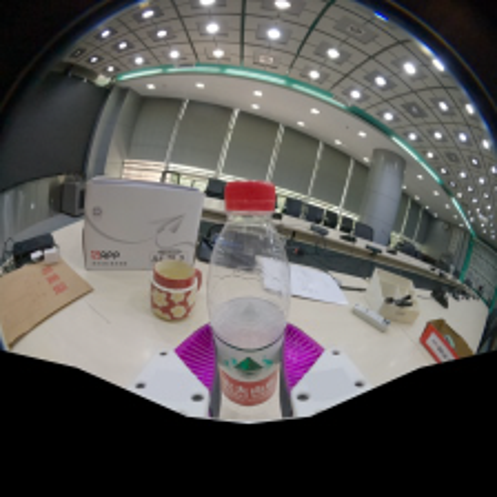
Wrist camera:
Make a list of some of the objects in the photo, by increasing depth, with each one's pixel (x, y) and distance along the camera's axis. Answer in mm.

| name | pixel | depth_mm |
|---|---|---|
| red floral mug | [176, 282] | 303 |
| white cardboard box | [127, 225] | 382 |
| open beige box | [382, 282] | 565 |
| white paper sheet | [305, 282] | 619 |
| black office chair | [404, 247] | 3116 |
| black office chair | [362, 231] | 3341 |
| black office chair | [214, 187] | 4490 |
| black office chair | [293, 207] | 5058 |
| black office chair | [313, 214] | 5241 |
| black office chair | [331, 218] | 5664 |
| black office chair | [347, 222] | 5757 |

